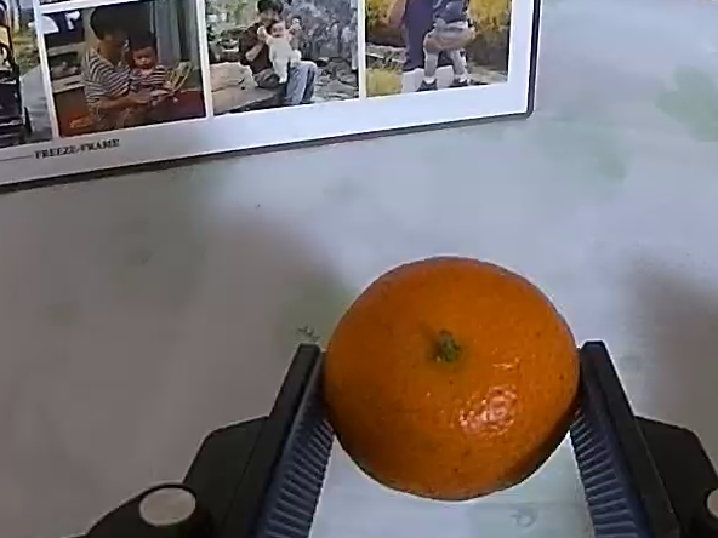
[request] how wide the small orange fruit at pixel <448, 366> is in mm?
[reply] 38 millimetres
